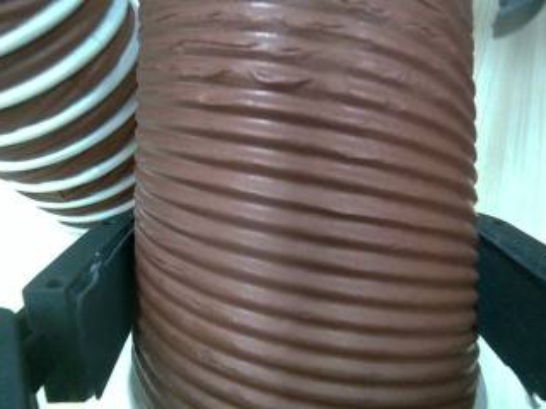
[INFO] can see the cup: Yes.
